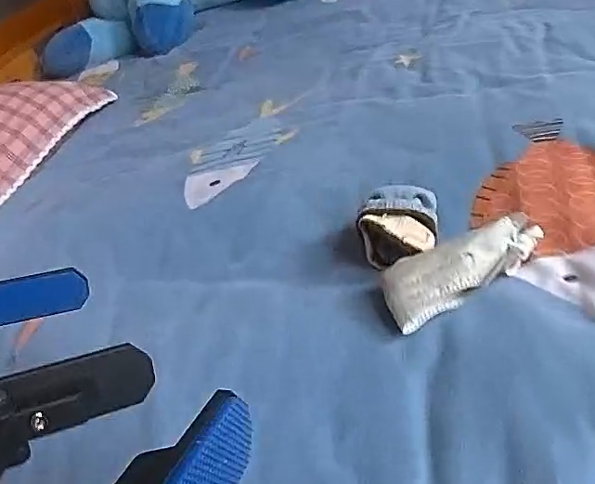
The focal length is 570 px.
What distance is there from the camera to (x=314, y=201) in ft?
1.457

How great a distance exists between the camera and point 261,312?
1.182 feet

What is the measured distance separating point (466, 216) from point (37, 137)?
2.235 ft

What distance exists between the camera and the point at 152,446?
30.4 cm

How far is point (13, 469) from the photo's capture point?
0.336 metres

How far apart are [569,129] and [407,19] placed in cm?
44.1

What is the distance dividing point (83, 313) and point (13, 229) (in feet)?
0.887

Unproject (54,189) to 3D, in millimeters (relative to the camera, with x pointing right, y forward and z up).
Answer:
(-325, 702, 65)

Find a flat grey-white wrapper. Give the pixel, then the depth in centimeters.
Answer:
(458, 268), 29.7 centimeters

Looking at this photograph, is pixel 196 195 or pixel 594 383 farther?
pixel 196 195

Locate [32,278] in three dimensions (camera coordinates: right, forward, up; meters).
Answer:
(-0.120, 0.236, -0.015)

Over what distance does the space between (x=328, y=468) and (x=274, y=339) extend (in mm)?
96

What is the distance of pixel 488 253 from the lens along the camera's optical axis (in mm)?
299

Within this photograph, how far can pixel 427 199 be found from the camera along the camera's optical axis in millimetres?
350

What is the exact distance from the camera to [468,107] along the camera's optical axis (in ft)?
1.614

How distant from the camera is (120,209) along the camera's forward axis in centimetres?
57.1

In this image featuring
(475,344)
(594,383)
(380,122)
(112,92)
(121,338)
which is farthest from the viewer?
(112,92)

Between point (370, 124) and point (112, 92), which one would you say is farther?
point (112, 92)
